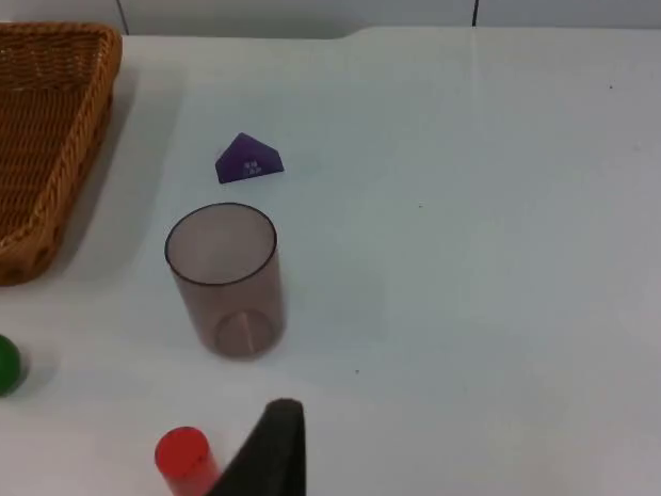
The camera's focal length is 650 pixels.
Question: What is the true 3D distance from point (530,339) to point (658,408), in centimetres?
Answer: 9.0cm

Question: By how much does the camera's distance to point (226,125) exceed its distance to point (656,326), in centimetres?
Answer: 17.3cm

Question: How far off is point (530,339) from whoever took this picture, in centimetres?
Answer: 46.5cm

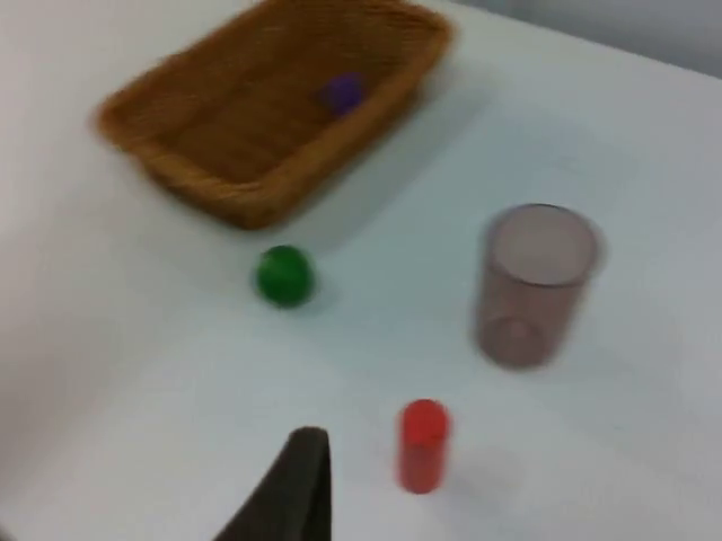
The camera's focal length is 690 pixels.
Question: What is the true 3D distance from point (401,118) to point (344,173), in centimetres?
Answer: 9.2cm

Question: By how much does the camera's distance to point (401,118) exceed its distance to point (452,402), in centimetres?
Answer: 20.3cm

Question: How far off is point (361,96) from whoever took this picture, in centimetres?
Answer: 64.0cm

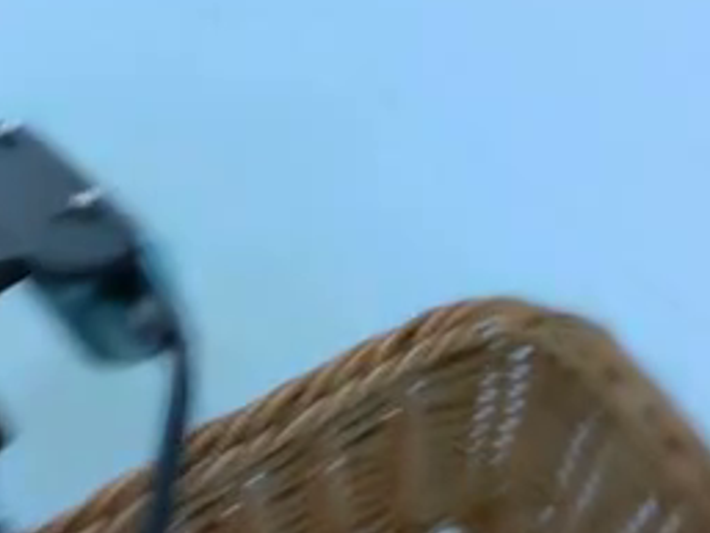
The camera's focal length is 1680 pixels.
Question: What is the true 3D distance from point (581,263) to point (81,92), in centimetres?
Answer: 21.6cm

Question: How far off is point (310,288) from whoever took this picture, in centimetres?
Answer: 65.2cm

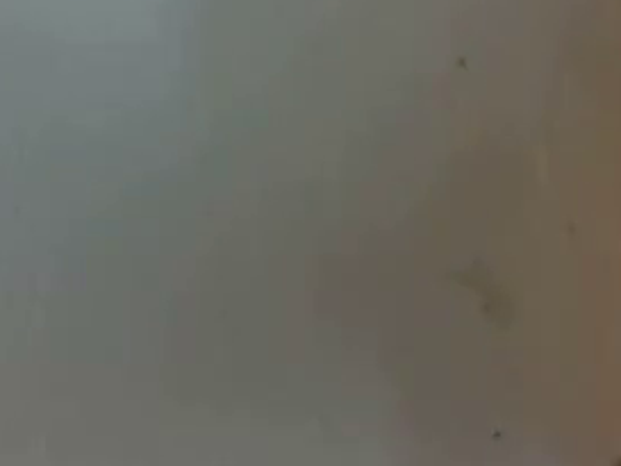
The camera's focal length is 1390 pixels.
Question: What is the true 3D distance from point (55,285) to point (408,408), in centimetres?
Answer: 3.8cm

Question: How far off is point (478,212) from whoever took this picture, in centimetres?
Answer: 13.9cm

